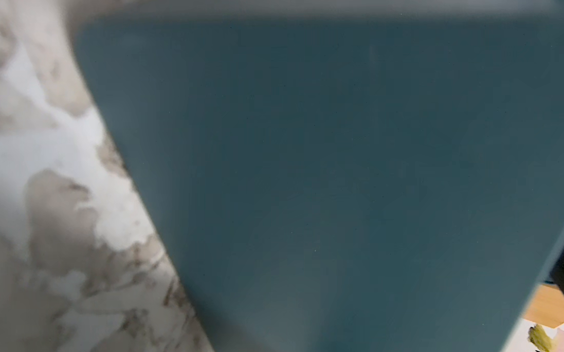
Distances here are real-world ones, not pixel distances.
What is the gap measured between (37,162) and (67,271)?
17 millimetres

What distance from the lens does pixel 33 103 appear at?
5.2cm

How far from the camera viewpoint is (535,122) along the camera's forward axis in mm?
41

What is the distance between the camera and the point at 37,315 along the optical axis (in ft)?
0.174

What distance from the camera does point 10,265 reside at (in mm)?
50

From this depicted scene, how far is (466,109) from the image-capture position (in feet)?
0.142

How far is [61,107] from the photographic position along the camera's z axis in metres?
0.056

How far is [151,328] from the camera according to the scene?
7.5 centimetres

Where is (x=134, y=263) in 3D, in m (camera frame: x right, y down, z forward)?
(-0.029, 0.017, 0.070)

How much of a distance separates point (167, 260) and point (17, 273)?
0.031m

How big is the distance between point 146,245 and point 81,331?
0.019m

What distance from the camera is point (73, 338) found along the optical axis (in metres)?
0.059

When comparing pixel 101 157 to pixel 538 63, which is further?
pixel 101 157

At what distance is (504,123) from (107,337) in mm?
74

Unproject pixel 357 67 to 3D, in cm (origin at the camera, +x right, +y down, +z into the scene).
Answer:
(1.0, -1.3, 4.6)

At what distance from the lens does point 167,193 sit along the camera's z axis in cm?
6.7

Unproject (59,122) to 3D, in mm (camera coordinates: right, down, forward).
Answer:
(-33, -7, 56)

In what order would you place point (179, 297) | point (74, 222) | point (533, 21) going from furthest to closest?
point (179, 297) > point (74, 222) > point (533, 21)

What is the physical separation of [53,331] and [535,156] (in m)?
0.075

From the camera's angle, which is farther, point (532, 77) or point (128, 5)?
point (128, 5)

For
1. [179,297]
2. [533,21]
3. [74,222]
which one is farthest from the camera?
[179,297]
